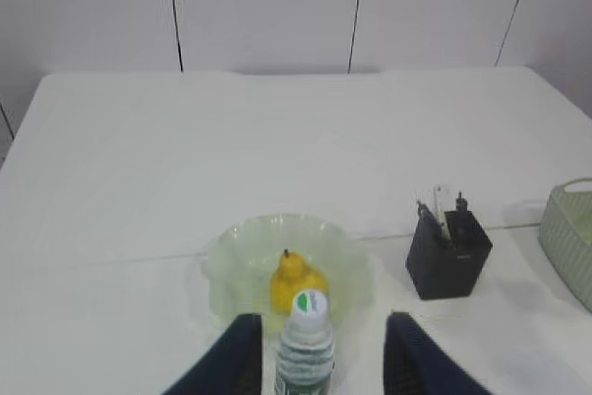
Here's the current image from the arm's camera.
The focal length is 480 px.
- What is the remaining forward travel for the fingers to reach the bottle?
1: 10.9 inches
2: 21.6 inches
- 1
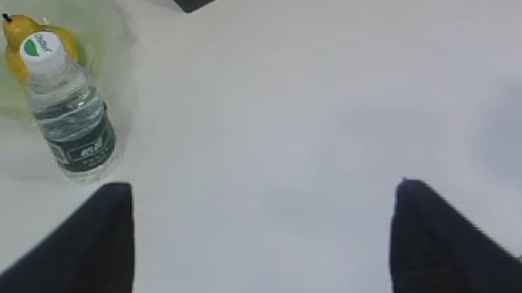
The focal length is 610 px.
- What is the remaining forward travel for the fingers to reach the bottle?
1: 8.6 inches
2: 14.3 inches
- 2
